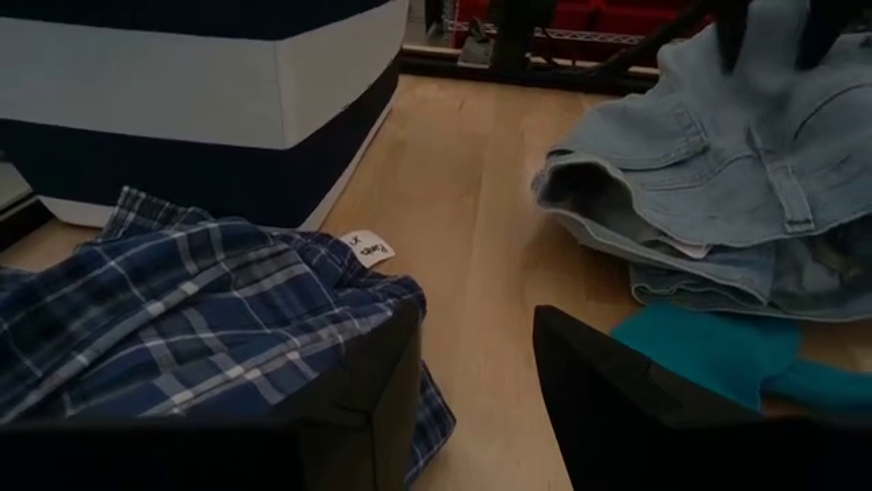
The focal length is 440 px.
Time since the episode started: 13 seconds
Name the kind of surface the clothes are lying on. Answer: A light wooden tabletop
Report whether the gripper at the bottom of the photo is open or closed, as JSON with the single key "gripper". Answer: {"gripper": "open"}
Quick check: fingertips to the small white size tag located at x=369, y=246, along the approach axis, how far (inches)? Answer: 8.8 inches
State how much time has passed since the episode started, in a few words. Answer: 13 seconds
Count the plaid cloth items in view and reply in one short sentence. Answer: There is one plaid cloth item.
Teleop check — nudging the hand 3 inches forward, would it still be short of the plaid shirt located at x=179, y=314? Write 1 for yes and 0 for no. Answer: 0
